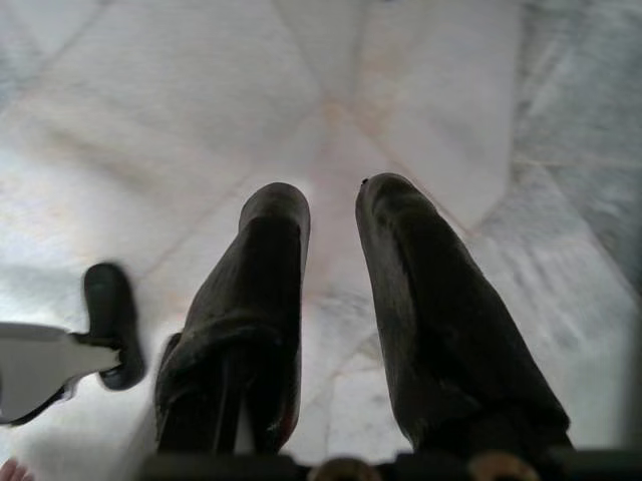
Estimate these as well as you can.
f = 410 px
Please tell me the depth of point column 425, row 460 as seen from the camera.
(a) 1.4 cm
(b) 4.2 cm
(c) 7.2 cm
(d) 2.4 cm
(c) 7.2 cm
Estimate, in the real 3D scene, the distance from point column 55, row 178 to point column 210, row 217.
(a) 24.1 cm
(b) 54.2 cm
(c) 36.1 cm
(a) 24.1 cm
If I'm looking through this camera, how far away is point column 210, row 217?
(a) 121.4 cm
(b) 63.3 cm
(b) 63.3 cm
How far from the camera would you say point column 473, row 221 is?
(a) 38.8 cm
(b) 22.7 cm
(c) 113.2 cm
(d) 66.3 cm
(d) 66.3 cm
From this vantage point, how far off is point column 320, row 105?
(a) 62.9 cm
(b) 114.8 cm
(a) 62.9 cm
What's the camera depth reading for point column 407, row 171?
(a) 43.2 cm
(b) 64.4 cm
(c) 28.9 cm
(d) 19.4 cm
(b) 64.4 cm
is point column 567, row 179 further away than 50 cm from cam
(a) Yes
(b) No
(a) Yes
